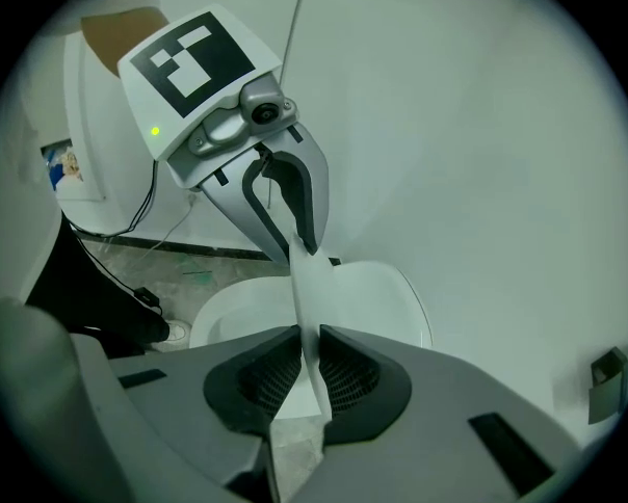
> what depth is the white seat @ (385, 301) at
43.1 cm
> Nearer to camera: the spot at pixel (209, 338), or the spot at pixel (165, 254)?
The spot at pixel (209, 338)
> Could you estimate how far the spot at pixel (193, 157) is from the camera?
8.1 cm
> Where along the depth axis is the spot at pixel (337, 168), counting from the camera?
60.4 cm
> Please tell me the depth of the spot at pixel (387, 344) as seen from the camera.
7.5 cm
